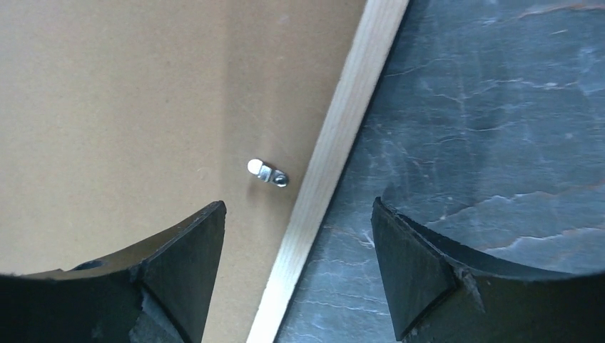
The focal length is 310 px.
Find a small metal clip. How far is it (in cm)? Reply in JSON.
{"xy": [272, 175], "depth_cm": 17.0}
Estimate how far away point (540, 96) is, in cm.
12.5
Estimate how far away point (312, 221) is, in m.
0.169
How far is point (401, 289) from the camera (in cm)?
10.5
